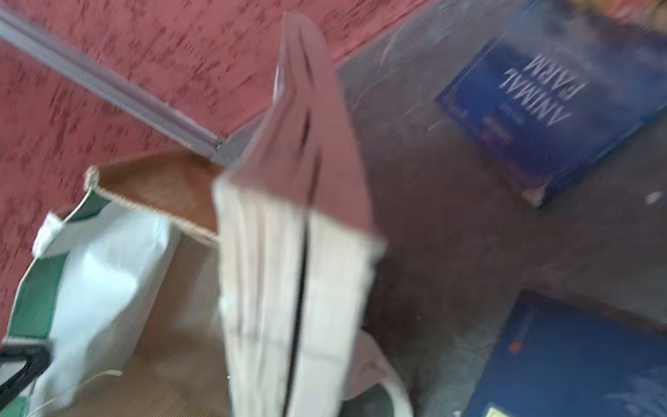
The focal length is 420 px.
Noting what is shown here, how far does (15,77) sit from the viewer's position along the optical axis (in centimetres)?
64.8

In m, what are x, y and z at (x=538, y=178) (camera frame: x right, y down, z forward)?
(0.149, -0.018, 0.352)

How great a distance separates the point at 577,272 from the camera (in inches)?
12.38

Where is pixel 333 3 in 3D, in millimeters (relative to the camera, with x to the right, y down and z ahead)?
(-8, -252, 590)

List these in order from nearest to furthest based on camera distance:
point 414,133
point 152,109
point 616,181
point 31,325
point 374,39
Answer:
point 31,325 < point 616,181 < point 414,133 < point 374,39 < point 152,109

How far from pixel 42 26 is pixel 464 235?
0.746 m

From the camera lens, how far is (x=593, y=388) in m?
0.274

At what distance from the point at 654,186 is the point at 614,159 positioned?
33mm

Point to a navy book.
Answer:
[288,304]

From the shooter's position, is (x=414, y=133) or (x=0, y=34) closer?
(x=414, y=133)

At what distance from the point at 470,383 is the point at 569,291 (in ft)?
0.296

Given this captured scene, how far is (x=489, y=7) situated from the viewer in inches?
18.66

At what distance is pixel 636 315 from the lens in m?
0.283

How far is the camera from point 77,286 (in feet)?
0.952

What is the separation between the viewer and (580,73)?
365 mm

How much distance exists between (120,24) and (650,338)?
0.736m

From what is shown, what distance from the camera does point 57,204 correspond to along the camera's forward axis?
0.653m

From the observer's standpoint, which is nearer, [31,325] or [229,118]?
[31,325]
